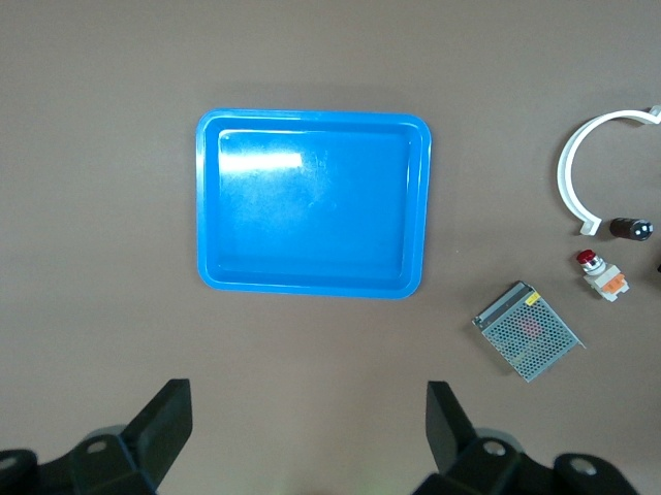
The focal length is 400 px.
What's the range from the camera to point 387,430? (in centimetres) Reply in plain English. Its depth is about 66.2 cm.
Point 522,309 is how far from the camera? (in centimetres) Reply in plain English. About 58.2 cm.
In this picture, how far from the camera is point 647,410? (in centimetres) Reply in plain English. The depth is 64.0 cm.
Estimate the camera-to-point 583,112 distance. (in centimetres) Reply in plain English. Around 57.2 cm.
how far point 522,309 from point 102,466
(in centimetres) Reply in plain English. It comes to 58.9 cm.
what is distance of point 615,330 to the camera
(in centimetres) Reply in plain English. Somewhere near 62.2 cm.
